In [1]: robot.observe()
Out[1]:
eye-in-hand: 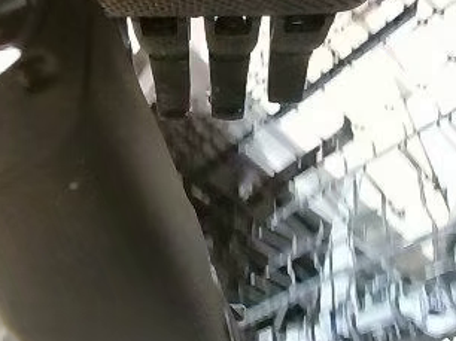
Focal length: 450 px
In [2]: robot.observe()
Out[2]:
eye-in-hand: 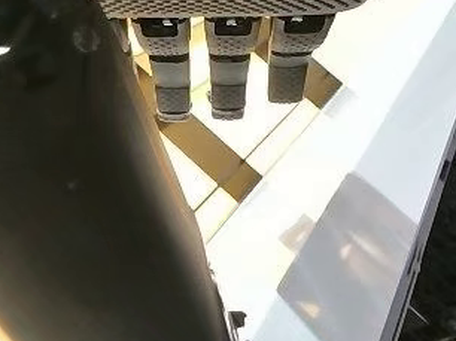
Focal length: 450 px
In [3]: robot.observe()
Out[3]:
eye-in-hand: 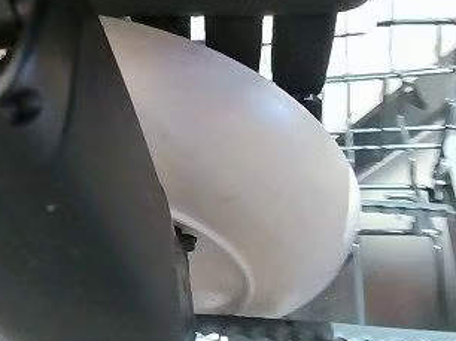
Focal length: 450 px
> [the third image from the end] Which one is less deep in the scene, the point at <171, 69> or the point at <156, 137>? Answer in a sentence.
Between the point at <171, 69> and the point at <156, 137>, the one more in the foreground is the point at <156, 137>.
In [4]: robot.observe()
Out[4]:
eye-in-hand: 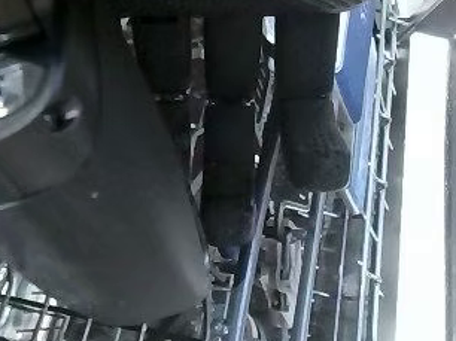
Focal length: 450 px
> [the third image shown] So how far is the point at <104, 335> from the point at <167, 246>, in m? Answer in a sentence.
The Euclidean distance from the point at <104, 335> to the point at <167, 246> measures 0.019 m.
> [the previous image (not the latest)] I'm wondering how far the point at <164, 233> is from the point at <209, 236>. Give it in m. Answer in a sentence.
As the crow flies, the point at <209, 236> to the point at <164, 233> is 0.031 m.
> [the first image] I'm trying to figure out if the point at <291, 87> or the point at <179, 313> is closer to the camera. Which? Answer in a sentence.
Weighing the point at <291, 87> against the point at <179, 313> for camera distance, the nearer is the point at <179, 313>.
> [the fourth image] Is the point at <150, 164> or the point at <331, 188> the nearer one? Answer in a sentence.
Measured from the camera, the closer of the point at <150, 164> and the point at <331, 188> is the point at <150, 164>.
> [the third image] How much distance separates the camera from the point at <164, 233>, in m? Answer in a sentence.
The point at <164, 233> sits 0.080 m from the camera.
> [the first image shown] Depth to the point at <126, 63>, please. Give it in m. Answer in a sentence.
From where the picture was taken, the point at <126, 63> is about 0.061 m away.
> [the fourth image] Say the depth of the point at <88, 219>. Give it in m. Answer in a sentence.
The estimated depth of the point at <88, 219> from the camera is 0.064 m.
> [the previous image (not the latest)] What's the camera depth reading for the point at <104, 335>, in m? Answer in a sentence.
The range from the camera to the point at <104, 335> is 0.077 m.
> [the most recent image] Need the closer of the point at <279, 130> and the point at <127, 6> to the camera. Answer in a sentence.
Comparing the point at <279, 130> and the point at <127, 6>, the smaller distance from the camera belongs to the point at <127, 6>.
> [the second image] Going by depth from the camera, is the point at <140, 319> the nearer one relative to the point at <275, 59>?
yes
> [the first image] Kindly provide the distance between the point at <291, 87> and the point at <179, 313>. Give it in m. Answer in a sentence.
The actual distance between the point at <291, 87> and the point at <179, 313> is close to 0.116 m.
